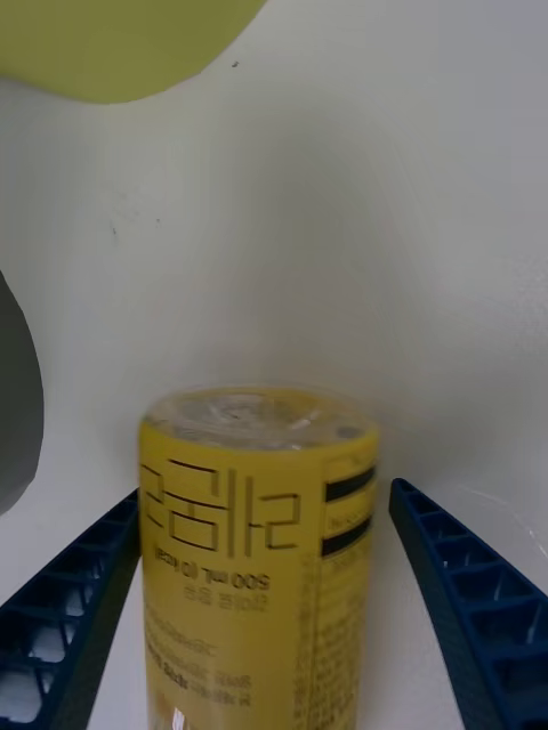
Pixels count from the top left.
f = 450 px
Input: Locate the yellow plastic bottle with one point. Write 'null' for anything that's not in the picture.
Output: [257, 549]
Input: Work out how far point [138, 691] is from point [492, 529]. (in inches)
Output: Approx. 7.0 inches
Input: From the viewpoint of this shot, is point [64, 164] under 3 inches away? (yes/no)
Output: No
